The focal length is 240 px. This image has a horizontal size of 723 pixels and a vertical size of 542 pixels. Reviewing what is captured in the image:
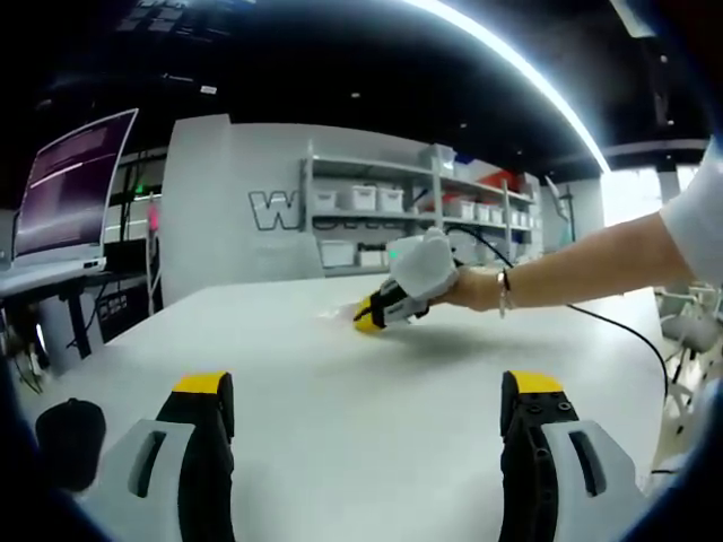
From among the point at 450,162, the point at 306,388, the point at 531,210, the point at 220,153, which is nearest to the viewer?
the point at 306,388

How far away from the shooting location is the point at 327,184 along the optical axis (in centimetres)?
273.1

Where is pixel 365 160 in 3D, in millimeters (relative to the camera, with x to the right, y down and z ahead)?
(-6, -1192, 2385)

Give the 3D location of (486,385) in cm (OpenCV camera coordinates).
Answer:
(11.2, 10.5, 18.4)

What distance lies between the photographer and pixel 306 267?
57.10 inches

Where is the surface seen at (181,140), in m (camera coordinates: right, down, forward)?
(-2.141, -1.524, 1.835)

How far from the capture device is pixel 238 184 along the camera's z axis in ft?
7.706

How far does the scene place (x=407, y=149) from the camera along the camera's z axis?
3.266 m

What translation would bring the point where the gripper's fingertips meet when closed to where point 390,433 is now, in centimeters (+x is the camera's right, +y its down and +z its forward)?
(1.9, 6.2, 1.5)

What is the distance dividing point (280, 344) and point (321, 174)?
2637mm

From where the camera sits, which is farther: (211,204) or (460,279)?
(211,204)

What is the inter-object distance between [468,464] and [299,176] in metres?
3.021

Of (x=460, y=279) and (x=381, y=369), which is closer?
(x=381, y=369)

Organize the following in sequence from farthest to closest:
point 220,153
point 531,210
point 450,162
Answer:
point 531,210
point 450,162
point 220,153

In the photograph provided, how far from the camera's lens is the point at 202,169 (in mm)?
2071

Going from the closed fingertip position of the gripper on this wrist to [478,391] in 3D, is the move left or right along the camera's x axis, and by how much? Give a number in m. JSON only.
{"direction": "right", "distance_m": 0.103}

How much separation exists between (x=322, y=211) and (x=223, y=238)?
3.847 feet

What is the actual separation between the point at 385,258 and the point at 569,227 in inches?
82.29

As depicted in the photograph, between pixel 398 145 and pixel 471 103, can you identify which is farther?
pixel 398 145

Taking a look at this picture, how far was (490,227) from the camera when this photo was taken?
3617mm

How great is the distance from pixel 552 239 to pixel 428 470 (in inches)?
225.21

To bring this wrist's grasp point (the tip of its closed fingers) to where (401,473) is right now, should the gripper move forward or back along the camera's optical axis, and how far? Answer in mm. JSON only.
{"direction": "back", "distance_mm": 25}

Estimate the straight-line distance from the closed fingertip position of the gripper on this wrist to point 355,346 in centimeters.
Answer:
19.2

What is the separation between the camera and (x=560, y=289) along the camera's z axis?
21.6cm

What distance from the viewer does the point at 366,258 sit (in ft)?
8.908

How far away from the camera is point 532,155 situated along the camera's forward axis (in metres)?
3.359

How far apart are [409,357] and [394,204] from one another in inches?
94.43
